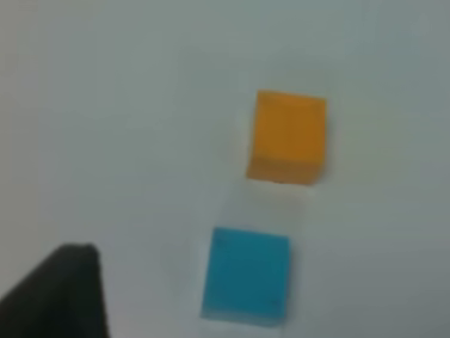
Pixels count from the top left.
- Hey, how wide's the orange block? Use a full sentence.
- The real-world width of the orange block is close to 4.1 cm.
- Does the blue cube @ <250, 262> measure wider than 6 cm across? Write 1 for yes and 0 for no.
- 0
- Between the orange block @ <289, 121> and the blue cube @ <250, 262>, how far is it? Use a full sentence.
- Going straight from the blue cube @ <250, 262> to the orange block @ <289, 121> covers 8.2 cm.
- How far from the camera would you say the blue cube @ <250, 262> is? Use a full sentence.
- The picture puts the blue cube @ <250, 262> at a depth of 36.4 cm.
